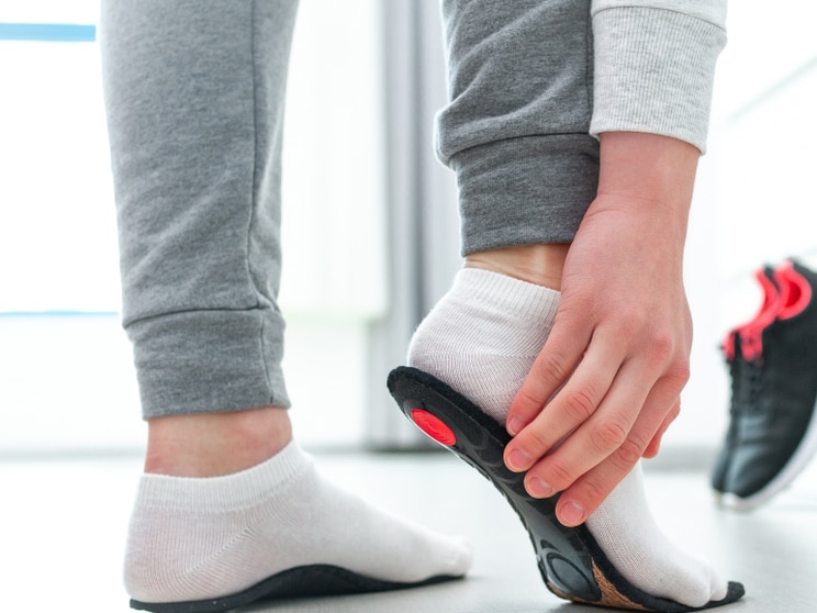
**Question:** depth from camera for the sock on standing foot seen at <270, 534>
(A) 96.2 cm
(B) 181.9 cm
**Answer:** A

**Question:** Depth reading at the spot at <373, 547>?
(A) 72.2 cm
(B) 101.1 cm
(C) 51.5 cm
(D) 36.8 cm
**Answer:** B

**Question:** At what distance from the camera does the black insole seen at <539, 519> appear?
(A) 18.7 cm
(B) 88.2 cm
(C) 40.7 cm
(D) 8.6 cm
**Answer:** B

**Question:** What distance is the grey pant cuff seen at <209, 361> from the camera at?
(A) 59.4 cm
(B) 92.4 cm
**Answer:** B

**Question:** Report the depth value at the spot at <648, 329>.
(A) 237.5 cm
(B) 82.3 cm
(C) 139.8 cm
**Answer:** B

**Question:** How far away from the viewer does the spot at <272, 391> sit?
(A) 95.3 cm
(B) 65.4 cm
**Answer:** A

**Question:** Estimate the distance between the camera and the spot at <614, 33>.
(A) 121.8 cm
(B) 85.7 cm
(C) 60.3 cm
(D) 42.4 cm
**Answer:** B

